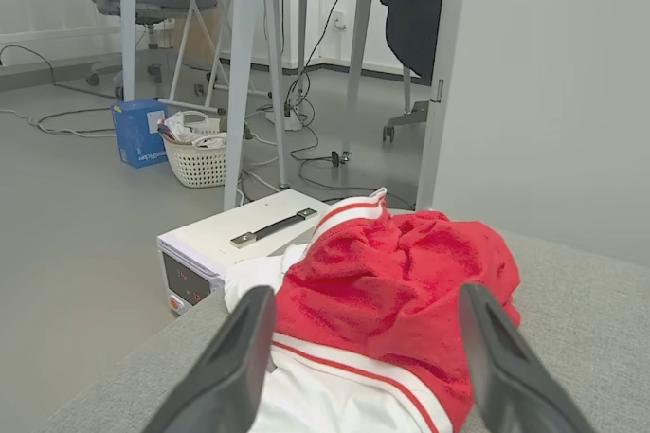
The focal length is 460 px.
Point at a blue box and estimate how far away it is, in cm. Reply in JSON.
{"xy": [140, 115], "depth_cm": 144.8}
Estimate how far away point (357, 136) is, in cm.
194.7
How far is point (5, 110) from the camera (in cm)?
208.6
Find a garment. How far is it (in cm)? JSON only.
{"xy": [368, 382], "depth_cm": 26.4}
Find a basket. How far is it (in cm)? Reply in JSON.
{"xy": [199, 164], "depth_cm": 136.6}
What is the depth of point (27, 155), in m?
1.630
